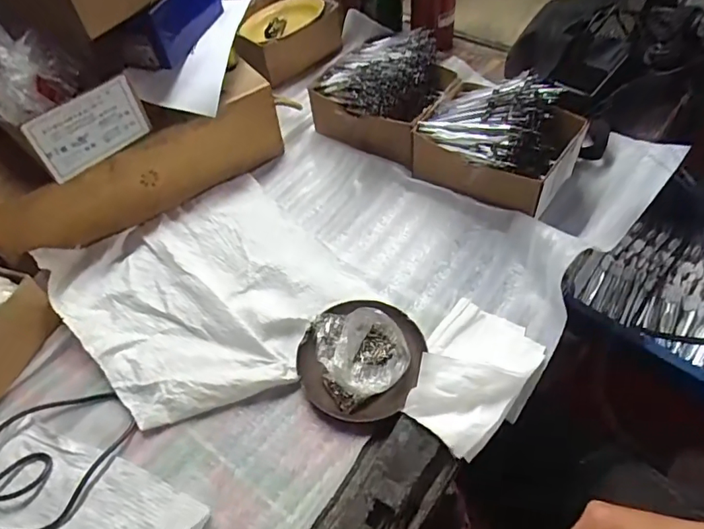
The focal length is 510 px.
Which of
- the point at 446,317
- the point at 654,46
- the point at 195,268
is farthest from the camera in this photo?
the point at 654,46

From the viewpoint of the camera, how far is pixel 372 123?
1.952 ft

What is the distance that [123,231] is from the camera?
23.04 inches

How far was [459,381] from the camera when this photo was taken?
43.0 cm

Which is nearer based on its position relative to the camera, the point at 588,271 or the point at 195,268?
the point at 195,268

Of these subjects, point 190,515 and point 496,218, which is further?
point 496,218

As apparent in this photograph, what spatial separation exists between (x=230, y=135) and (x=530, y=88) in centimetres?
34.0

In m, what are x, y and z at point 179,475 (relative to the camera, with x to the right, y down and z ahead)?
(-0.145, 0.177, 0.428)

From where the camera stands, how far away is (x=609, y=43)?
2.216 feet

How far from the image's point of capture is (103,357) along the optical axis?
1.588ft

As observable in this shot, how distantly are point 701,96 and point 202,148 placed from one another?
0.653 metres

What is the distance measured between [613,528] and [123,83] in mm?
570

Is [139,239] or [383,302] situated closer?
[383,302]

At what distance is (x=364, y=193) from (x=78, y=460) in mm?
389

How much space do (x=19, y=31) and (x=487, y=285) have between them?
530 millimetres

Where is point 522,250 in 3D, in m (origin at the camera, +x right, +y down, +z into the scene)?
(0.176, -0.015, 0.525)

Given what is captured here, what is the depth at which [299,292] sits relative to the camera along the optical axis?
0.523m

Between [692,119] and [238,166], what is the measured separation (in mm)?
612

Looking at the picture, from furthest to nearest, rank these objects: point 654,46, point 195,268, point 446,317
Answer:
point 654,46
point 195,268
point 446,317

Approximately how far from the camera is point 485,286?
521 mm

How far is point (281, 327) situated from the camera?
1.632 ft

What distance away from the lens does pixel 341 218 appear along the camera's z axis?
23.11 inches

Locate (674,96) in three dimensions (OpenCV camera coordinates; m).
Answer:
(0.425, -0.220, 0.668)
